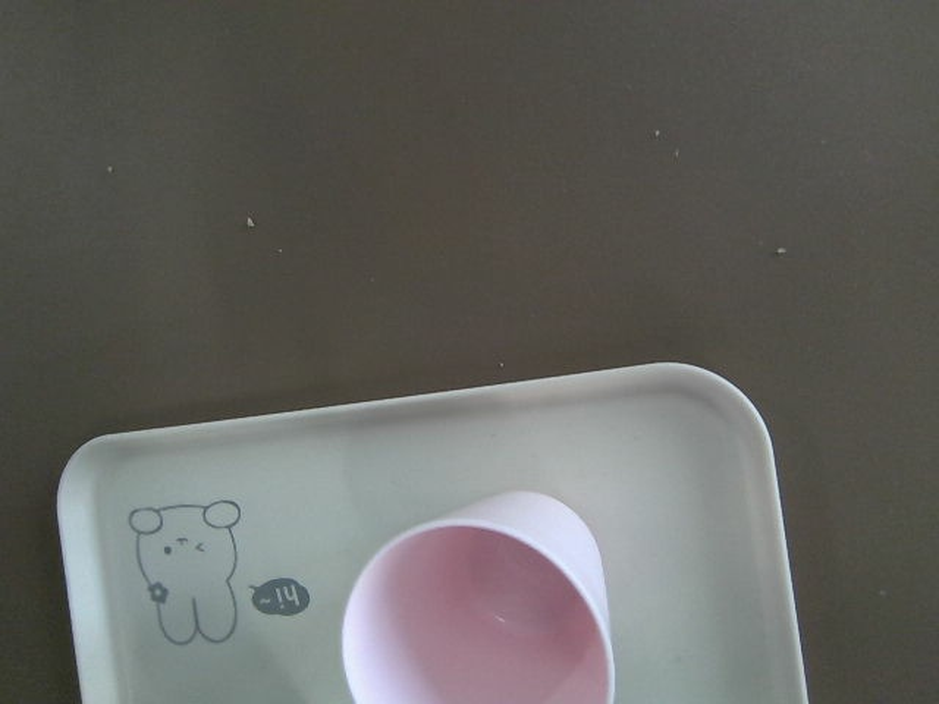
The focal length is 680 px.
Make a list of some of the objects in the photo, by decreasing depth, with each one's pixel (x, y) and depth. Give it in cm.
white rectangular tray: [219, 562], 30.2 cm
pink plastic cup: [501, 599], 26.6 cm

